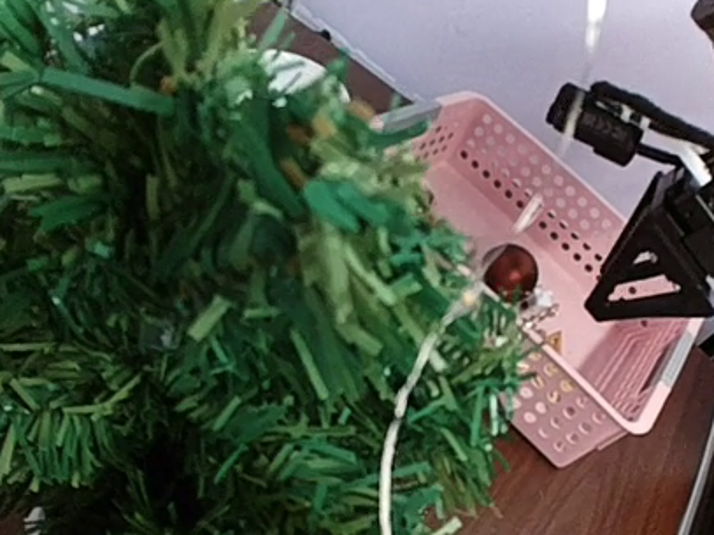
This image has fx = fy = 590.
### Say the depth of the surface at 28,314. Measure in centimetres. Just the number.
12.3

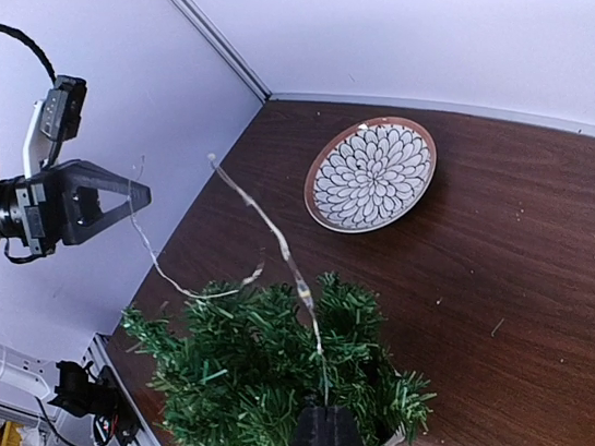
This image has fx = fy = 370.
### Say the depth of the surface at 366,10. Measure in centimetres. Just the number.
49.5

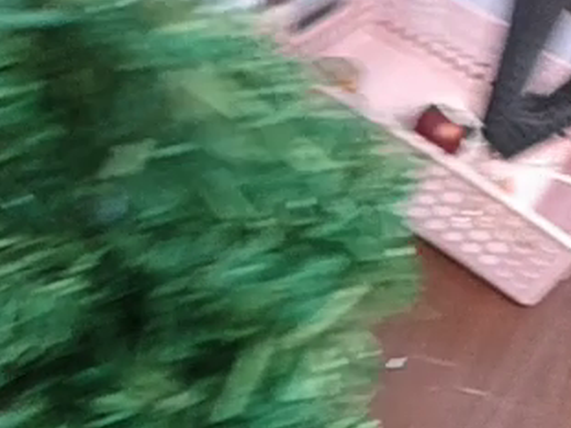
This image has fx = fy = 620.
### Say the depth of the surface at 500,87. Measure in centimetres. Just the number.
17.5

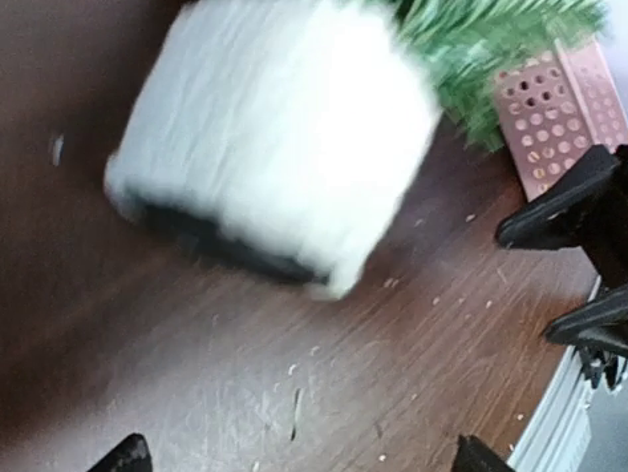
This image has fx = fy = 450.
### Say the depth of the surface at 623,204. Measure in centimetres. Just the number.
19.9

